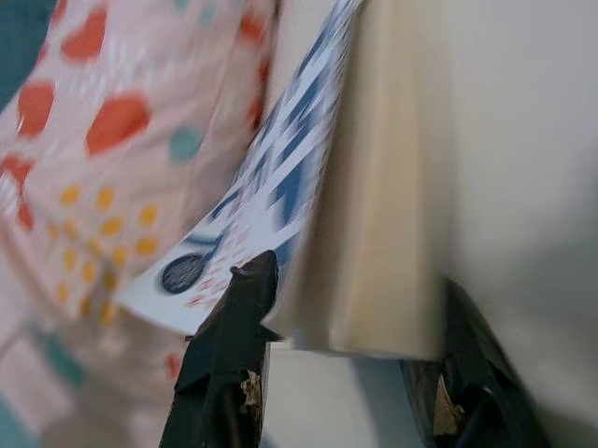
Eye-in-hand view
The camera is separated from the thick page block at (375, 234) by 79 millimeters.
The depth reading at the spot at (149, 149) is 277 millimeters.
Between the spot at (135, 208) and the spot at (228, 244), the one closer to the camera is the spot at (228, 244).
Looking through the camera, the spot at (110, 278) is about 254 millimeters away.
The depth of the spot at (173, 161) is 283 millimeters.
